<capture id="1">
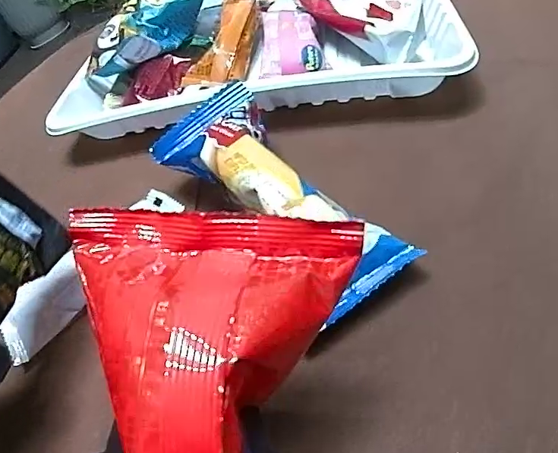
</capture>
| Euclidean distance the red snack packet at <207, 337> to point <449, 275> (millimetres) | 123 |
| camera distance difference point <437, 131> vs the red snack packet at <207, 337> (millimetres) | 146 |
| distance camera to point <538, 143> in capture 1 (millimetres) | 215 |
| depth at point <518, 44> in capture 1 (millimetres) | 277 |
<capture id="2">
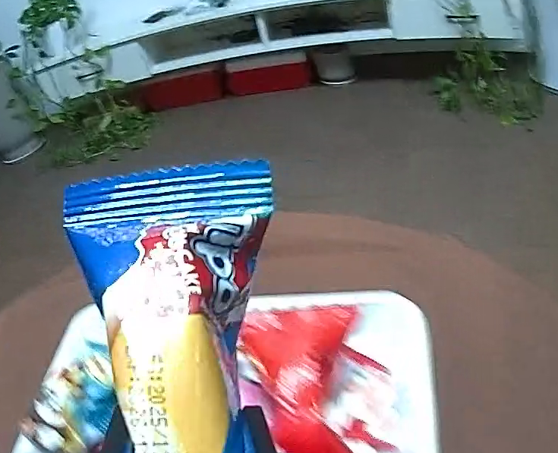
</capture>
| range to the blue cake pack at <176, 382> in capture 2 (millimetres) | 90 |
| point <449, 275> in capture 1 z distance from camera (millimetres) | 180 |
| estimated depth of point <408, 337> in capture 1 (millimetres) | 168 |
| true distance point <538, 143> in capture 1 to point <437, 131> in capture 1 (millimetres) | 56 |
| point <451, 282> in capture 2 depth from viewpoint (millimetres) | 383 |
